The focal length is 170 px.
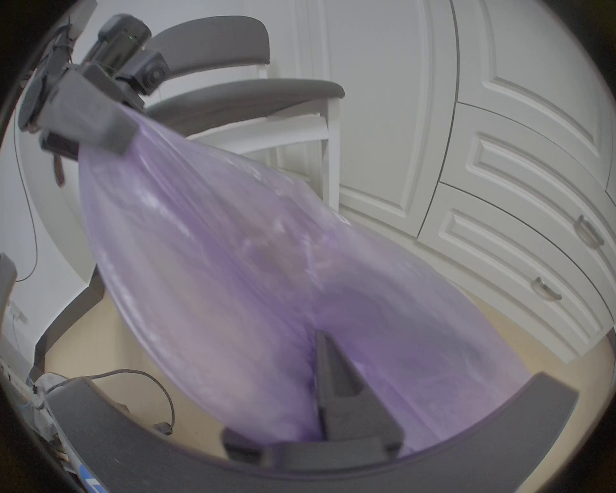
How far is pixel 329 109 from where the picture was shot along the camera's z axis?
0.713 ft

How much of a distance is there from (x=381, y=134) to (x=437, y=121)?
0.142 metres

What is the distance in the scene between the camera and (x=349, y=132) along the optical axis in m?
0.411

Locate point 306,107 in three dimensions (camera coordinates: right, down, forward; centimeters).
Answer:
(-0.1, -26.6, 26.0)

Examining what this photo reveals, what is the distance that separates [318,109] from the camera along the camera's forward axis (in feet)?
0.774

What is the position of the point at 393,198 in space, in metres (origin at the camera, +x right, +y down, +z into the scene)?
(0.243, -0.138, 0.427)

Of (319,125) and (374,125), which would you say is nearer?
(319,125)

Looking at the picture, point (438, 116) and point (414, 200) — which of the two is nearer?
point (438, 116)

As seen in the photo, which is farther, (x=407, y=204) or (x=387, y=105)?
(x=407, y=204)

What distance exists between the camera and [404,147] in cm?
32.8

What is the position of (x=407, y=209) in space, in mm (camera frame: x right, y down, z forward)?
(277, -103, 412)

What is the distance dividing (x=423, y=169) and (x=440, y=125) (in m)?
0.108

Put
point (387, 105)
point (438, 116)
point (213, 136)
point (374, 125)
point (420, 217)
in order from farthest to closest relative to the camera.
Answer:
1. point (420, 217)
2. point (374, 125)
3. point (387, 105)
4. point (438, 116)
5. point (213, 136)

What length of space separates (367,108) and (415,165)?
0.191 m

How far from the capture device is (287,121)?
0.688 ft

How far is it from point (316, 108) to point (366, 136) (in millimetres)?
212

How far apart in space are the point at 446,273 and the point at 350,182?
41.2cm

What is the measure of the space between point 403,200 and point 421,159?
122 millimetres

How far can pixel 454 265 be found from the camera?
1.226ft

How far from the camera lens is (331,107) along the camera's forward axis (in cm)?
21.6

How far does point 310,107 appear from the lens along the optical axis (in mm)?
251

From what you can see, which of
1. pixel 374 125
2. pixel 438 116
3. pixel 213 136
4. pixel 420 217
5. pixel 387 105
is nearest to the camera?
pixel 213 136

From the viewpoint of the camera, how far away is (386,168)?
39.6 centimetres
